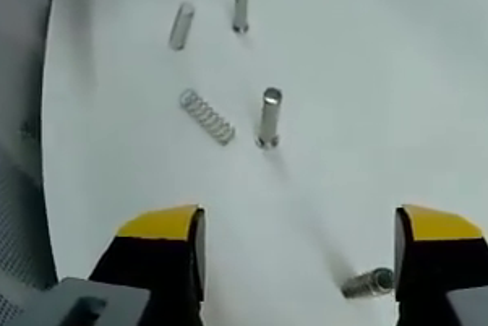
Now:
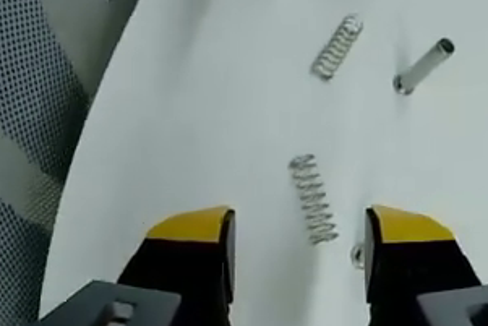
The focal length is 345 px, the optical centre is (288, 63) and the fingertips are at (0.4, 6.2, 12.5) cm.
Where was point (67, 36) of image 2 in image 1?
[5, 132]
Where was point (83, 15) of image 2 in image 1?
[10, 111]
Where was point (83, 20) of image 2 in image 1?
[11, 115]
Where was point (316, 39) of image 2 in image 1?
[167, 30]
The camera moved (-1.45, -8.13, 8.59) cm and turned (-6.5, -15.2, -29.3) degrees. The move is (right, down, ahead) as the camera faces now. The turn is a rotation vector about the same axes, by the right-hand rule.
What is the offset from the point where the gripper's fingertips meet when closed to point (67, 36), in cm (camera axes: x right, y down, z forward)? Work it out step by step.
In image 1: (5, 132)
Lens distortion: too large to triangulate
Estimated depth ~ 19.0 cm
Right of the camera ~ -14.4 cm
Down from the camera ~ -1.8 cm
Offset = (right, down, depth) - fingertips = (-14.4, -1.8, 19.0) - (0.4, 6.2, 12.5) = (-14.8, -8.0, 6.5) cm
Is that point where the fingertips would close? no
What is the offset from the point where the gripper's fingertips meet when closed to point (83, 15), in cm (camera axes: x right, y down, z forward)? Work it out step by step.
In image 1: (10, 111)
Lens distortion: too large to triangulate
Estimated depth ~ 20.1 cm
Right of the camera ~ -13.8 cm
Down from the camera ~ -3.3 cm
Offset = (right, down, depth) - fingertips = (-13.8, -3.3, 20.1) - (0.4, 6.2, 12.5) = (-14.2, -9.5, 7.6) cm
Is that point where the fingertips would close? no
